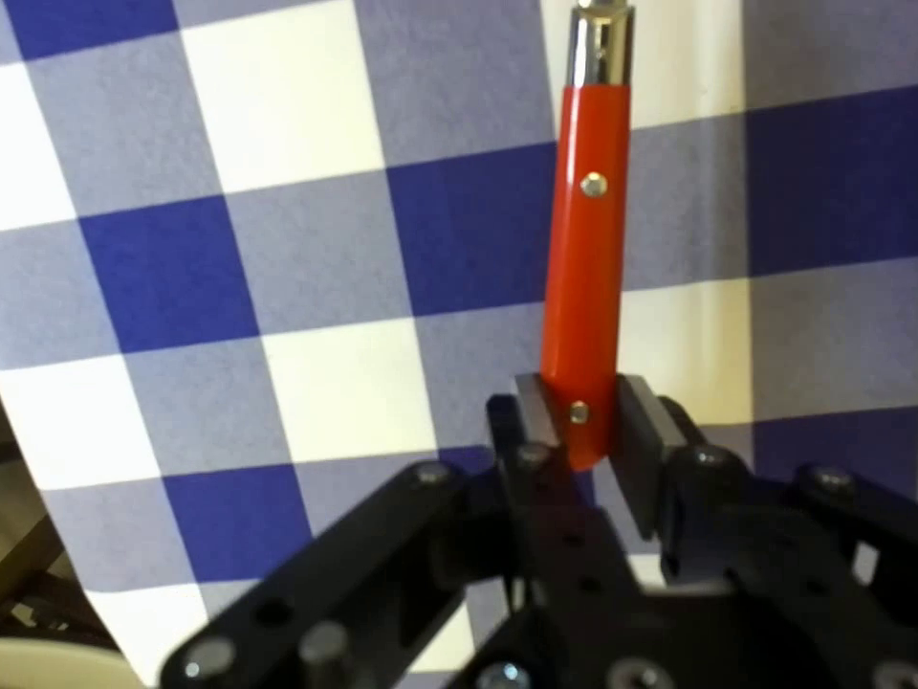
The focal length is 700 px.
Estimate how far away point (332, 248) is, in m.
0.193
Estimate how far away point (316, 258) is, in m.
0.194
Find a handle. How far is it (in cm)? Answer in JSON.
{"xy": [586, 267], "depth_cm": 15.2}
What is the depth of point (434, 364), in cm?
20.2
